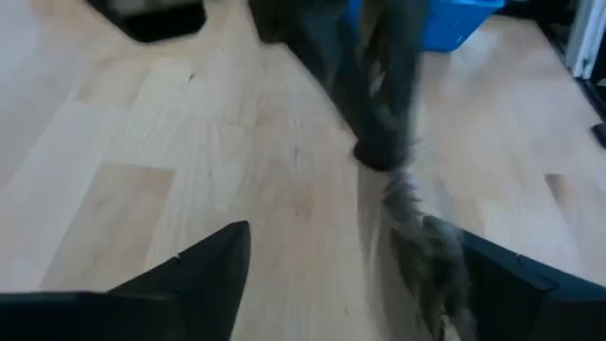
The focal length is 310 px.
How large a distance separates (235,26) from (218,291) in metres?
0.28

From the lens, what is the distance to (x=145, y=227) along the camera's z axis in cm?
18.0

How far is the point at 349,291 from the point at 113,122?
19.9 cm

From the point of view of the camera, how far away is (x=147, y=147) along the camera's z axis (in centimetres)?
21.1

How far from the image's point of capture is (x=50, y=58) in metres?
0.25

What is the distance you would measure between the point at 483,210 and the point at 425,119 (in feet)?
0.29

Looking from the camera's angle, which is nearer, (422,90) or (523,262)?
(523,262)

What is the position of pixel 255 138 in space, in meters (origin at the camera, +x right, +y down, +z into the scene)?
(-0.037, -0.026, 0.226)

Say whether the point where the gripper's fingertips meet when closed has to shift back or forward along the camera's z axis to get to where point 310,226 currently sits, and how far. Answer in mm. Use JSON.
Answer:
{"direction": "forward", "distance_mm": 83}

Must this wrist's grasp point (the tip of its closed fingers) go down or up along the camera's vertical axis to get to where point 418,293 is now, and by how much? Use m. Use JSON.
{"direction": "down", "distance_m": 0.049}

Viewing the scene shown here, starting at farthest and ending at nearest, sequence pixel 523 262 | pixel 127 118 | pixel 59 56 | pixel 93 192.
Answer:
pixel 59 56 > pixel 127 118 > pixel 93 192 > pixel 523 262

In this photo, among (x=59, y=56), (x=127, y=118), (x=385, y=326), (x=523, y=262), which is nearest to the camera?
(x=523, y=262)

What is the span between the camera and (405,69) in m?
0.10

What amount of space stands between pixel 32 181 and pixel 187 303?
192mm

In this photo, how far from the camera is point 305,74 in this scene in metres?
0.27

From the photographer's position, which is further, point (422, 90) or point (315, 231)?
point (422, 90)

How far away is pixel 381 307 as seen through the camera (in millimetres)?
171

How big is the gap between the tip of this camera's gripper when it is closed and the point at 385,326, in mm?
91

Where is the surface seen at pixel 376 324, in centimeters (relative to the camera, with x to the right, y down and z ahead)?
(3.8, 8.1, 16.5)

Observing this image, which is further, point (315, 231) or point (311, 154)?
point (311, 154)

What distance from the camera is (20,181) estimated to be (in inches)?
7.32

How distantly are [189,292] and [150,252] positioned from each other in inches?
5.03

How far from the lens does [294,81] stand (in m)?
0.27

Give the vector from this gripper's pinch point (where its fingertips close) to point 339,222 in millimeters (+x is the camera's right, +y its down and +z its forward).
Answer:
(12, 12, 87)

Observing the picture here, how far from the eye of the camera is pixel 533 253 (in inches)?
7.88

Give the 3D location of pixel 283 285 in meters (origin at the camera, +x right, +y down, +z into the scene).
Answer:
(-0.012, 0.062, 0.171)

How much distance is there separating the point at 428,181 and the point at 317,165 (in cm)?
8.2
